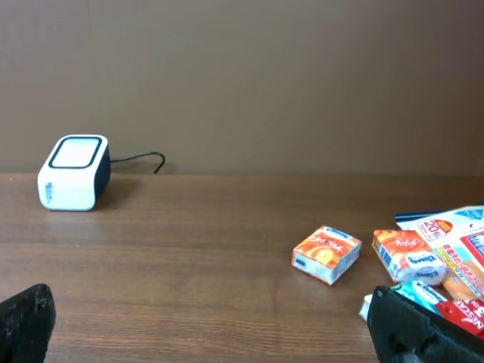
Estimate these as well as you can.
Is the red snack packet at 469,313 still farther away than 0.3 m along the line the tool tip is pointing?
No
What is the separation between the fingertips and the orange box at 326,253?
Approximately 0.305 m
Work out how far left or right the red snack packet at 469,313 is from the claw.
Right: 0.226 m
Is moving up or moving down in the wrist cam view what aims the gripper at the red snack packet at 469,313?
Down
